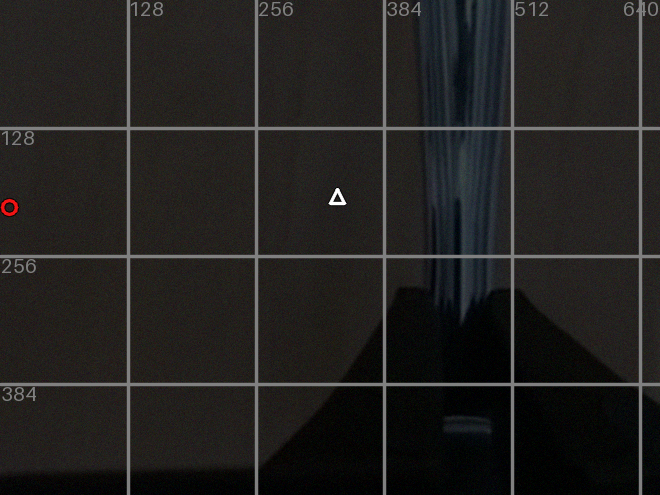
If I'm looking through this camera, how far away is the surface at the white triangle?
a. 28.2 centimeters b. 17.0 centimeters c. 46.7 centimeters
b.
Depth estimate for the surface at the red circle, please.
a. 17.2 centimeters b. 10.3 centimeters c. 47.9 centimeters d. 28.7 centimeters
a.
